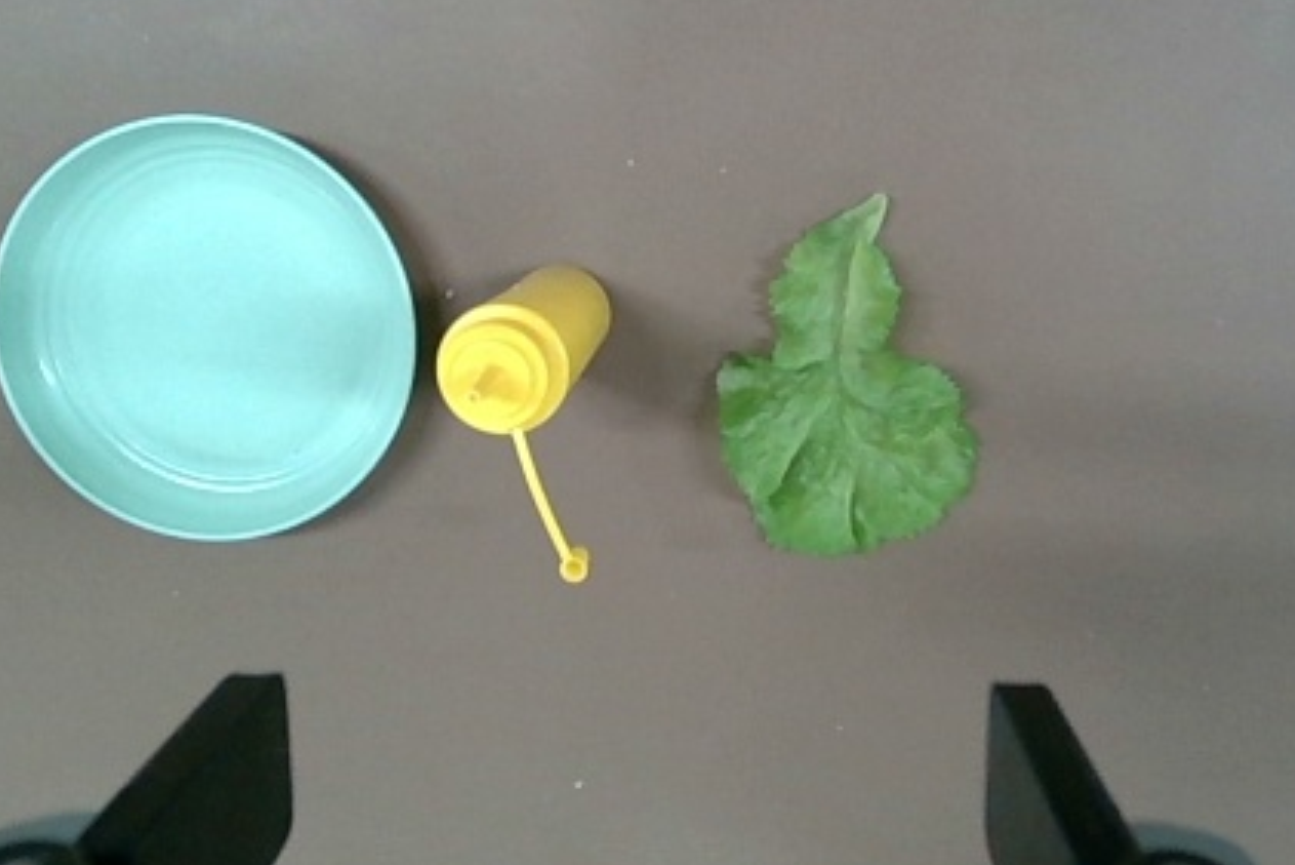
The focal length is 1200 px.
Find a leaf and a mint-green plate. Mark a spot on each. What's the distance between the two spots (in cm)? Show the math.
Leaf: at (847, 438), depth ≈ 55.9 cm
Mint-green plate: at (204, 340), depth ≈ 56.2 cm
Offset across the image ≈ 30.7 cm
Depth offset = 56.2 − 55.9 = 0.3 cm
Distance = √(offset across the image² + depth offset²) = √(30.7² + 0.3²) = 30.7 cm
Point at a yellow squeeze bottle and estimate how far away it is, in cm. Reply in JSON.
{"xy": [518, 349], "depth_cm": 41.2}
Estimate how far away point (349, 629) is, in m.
0.588
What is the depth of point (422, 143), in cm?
55.3
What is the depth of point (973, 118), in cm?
54.7
